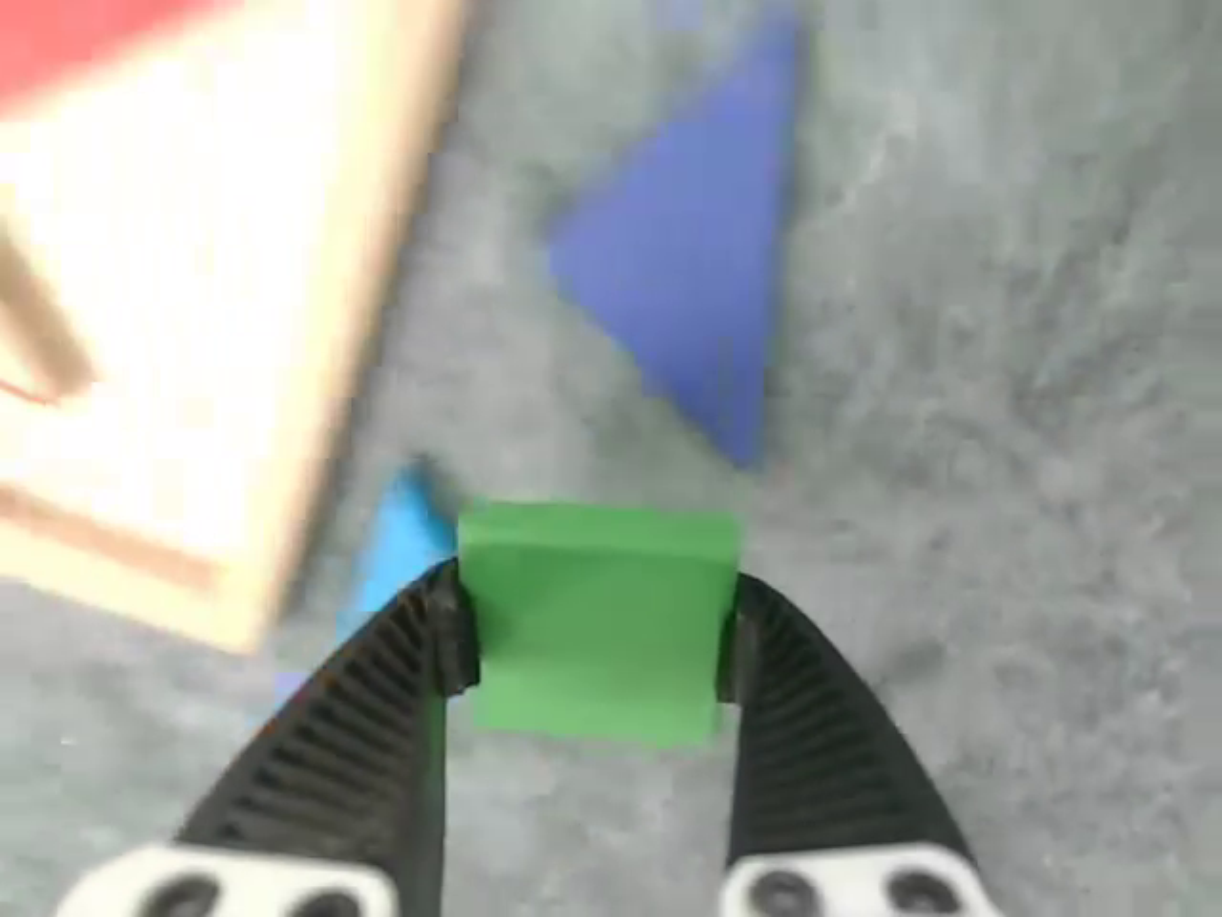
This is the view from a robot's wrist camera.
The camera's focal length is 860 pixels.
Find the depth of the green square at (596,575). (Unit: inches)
Roughly 4.6 in
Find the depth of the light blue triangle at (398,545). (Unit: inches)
Roughly 5.6 in
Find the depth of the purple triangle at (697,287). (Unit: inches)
Roughly 5.0 in
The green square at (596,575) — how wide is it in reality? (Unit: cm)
Roughly 3.6 cm
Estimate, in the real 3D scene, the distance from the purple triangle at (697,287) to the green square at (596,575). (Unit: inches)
Roughly 1.8 in
